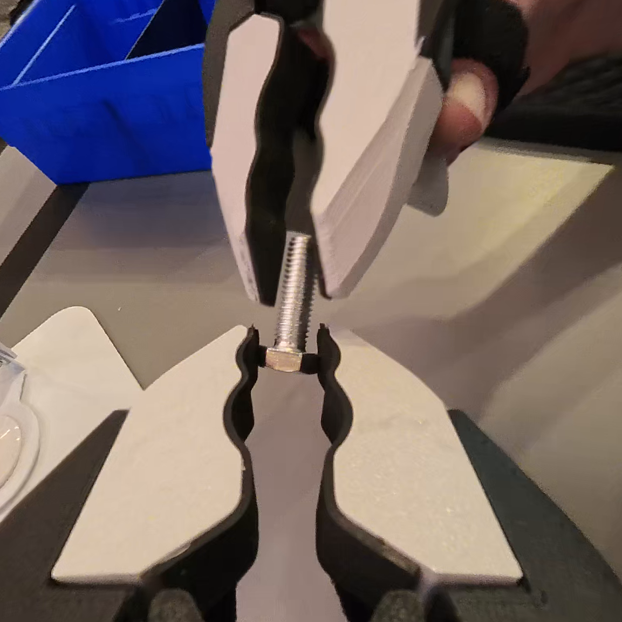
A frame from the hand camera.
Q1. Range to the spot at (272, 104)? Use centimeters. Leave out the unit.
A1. 13.9

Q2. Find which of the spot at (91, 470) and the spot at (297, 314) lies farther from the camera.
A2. spot at (297, 314)

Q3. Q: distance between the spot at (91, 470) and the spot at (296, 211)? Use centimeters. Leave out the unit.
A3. 11.1

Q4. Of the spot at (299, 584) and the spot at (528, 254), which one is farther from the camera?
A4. spot at (528, 254)

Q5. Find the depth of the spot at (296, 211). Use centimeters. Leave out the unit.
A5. 15.9

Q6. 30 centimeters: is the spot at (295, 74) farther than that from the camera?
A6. no

